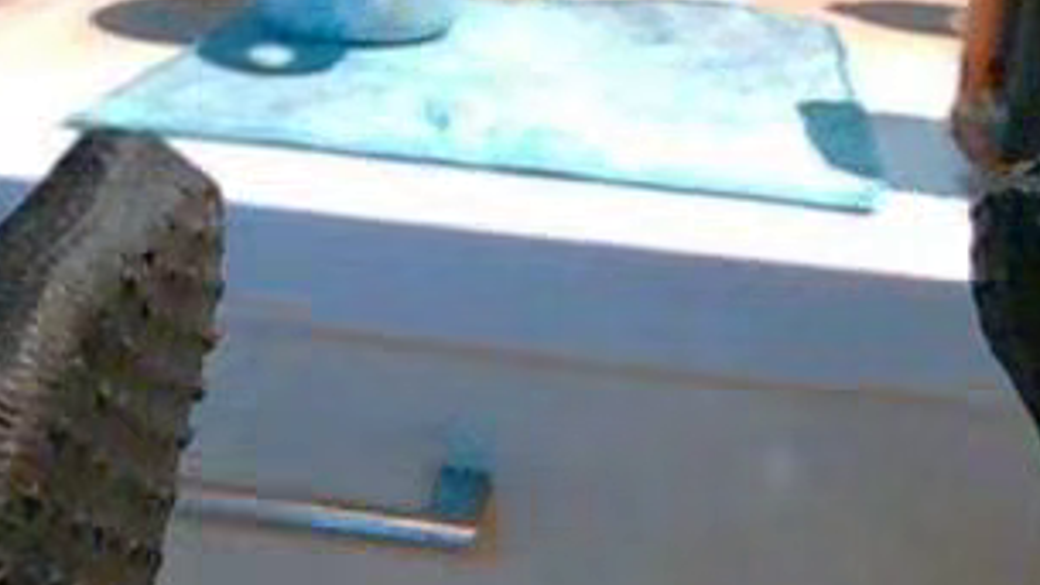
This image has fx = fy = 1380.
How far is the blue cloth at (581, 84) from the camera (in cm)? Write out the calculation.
Actual span ≈ 21.8 cm
Opposite edges: (202, 43), (862, 115)
Span in pixels = √((862 − 202)² + (115 − 43)²) = 664 px
Depth = focal length × actual span / span in pixels = 1380 × 21.8 / 664 = 45.3 cm
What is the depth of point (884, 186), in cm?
37.1
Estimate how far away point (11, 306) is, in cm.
7.5
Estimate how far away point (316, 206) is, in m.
0.333
